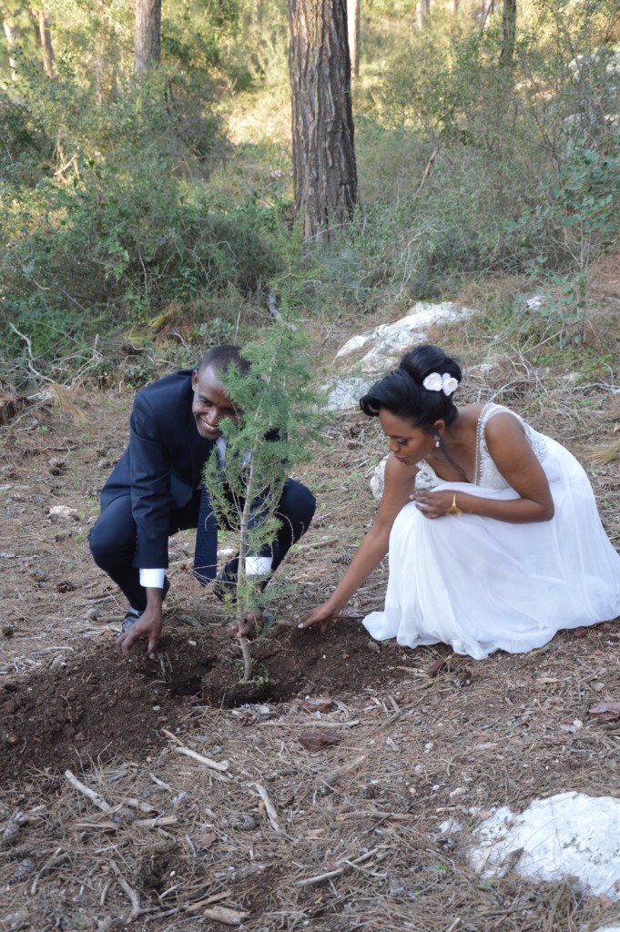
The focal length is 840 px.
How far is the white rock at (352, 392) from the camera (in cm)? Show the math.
Edge pixels: (324, 409), (374, 380)
Actual size ≈ 43.1 cm
Size in pixels = √((374 - 324)² + (409 - 380)²) = 58 px
Distance = focal length · actual size / size in pixels = 840 · 43.1 / 58 = 624.2 cm
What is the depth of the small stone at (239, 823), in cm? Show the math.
Edge pixels: (224, 821), (257, 821)
Actual size ≈ 10.1 cm
Size in pixels = 257 - 224 = 33 px
Distance = focal length · actual size / size in pixels = 840 · 10.1 / 33 = 257.1 cm
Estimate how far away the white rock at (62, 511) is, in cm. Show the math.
Edge pixels: (48, 510), (79, 514)
Actual size ≈ 19.7 cm
Size in pixels = √((79 - 48)² + (514 - 510)²) = 31 px
Distance = focal length · actual size / size in pixels = 840 · 19.7 / 31 = 533.8 cm
